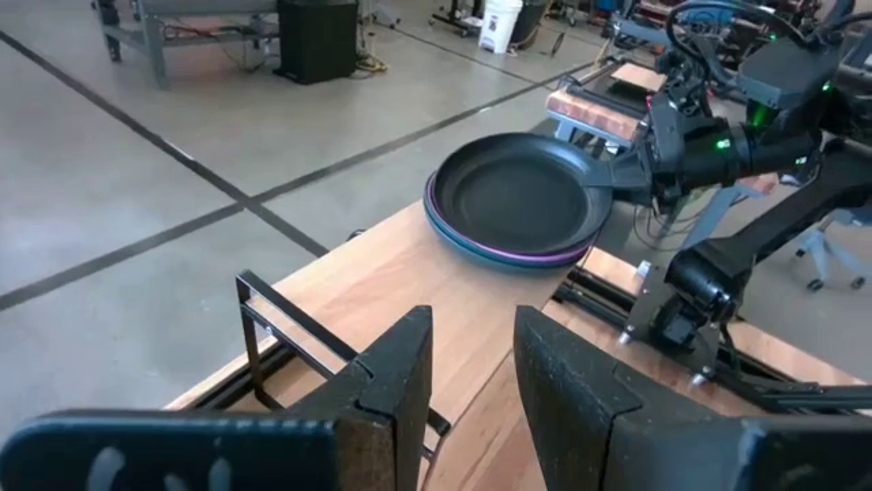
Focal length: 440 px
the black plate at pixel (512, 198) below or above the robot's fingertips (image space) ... above
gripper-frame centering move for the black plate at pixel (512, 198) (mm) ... right: 77 and down: 68
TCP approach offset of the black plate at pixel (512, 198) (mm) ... 421
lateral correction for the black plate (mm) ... right: 77
